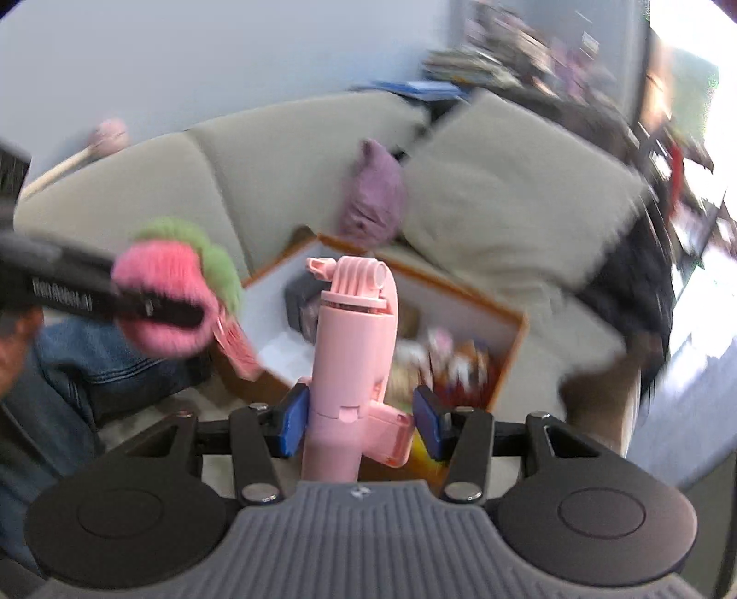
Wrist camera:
At which pixel can you see the pale cream sofa, and how far away, in m? It may not be in the frame, in which case answer "can't see it".
(258, 157), 0.530 metres
The surface at (436, 292) — depth? (in m) Tell me briefly.
The surface at (436, 292) sits about 0.384 metres away.
